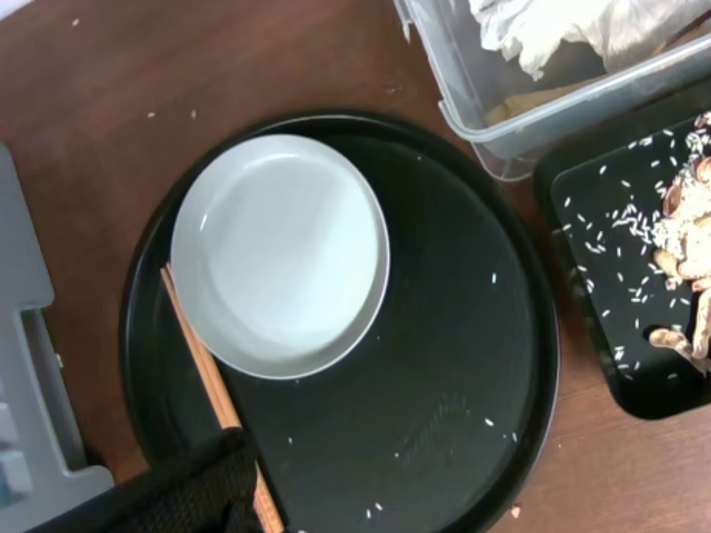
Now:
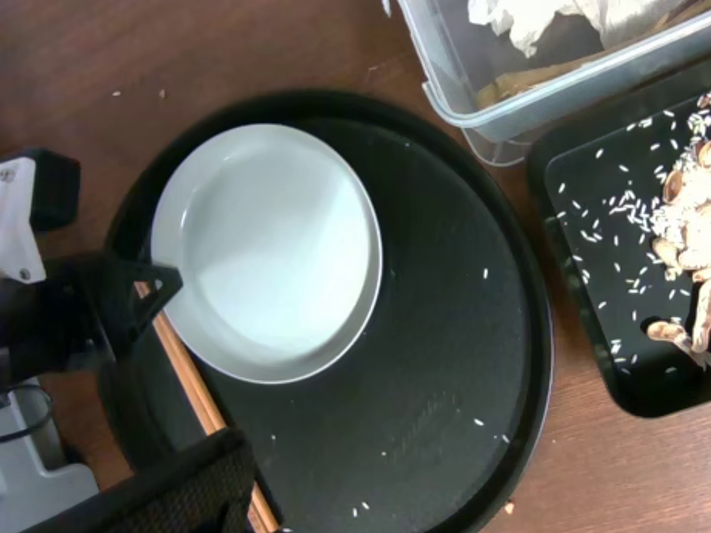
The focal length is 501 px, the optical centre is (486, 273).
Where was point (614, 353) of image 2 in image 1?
[618, 360]
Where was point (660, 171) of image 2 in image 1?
[661, 186]
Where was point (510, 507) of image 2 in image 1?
[516, 511]
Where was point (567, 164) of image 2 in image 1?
[572, 179]
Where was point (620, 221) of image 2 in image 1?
[623, 233]
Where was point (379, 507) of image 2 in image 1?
[391, 508]
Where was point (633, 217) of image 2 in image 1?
[635, 230]
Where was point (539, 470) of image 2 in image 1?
[545, 474]
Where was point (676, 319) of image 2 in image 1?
[677, 327]
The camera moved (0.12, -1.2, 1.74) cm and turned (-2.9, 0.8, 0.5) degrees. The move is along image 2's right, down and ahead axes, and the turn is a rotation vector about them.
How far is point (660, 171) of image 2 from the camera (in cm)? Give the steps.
In image 1: (661, 186)
Lens distortion: small
Without the rotation = (661, 186) rotated by (2.9, -0.8, -0.5) degrees = (654, 159)
Parallax in y = 159 - 171 = -12 px
Pixels from centre = 159 - 273 = -114 px
Depth = (focal length * move down - pixels from centre * move ahead) / parallax = (501 * (-1.2) - (-114) * 1.74) / (-12) = (-601.2 - (-198.36)) / (-12) = -402.84 / (-12) = 33.6 cm
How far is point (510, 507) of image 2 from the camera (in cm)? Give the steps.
In image 1: (516, 511)
Lens distortion: small
Without the rotation = (516, 511) rotated by (2.9, -0.8, -0.5) degrees = (510, 480)
Parallax in y = 480 - 507 = -27 px
Pixels from centre = 480 - 273 = 207 px
Depth = (focal length * move down - pixels from centre * move ahead) / parallax = (501 * (-1.2) - 207 * 1.74) / (-27) = (-601.2 - 360.18) / (-27) = -961.38 / (-27) = 35.6 cm
